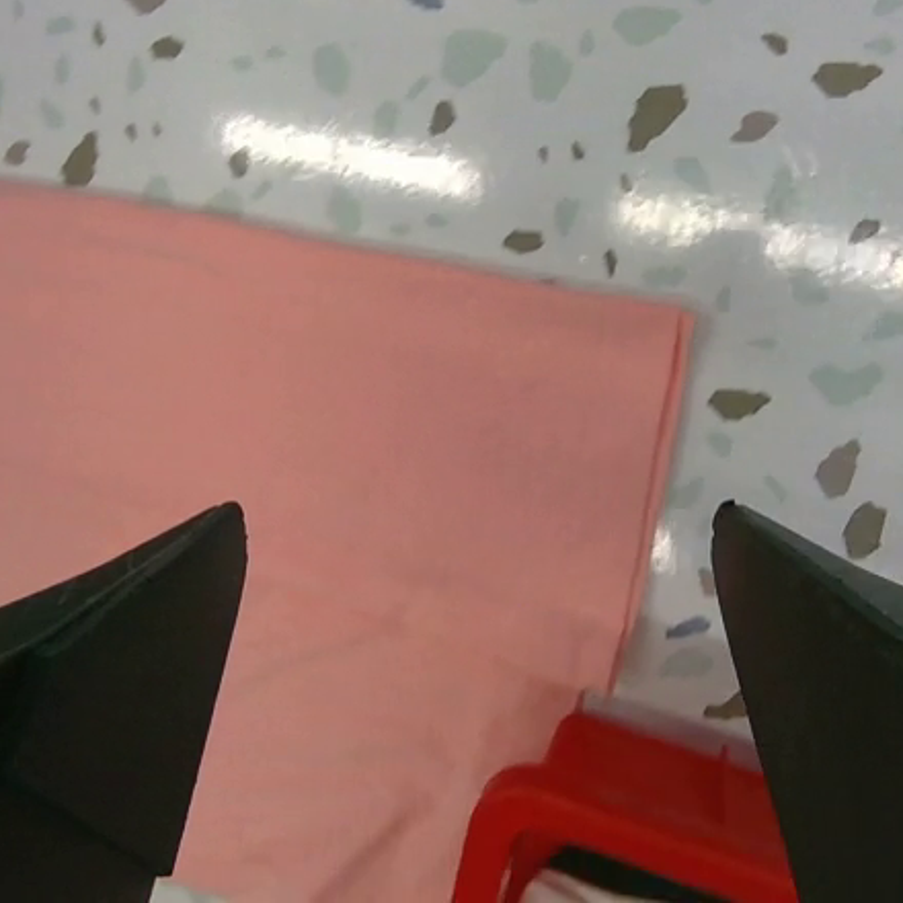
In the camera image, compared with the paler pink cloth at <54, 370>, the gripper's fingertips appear lower.
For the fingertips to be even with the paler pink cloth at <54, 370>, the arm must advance 157 millimetres.
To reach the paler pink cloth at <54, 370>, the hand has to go left.
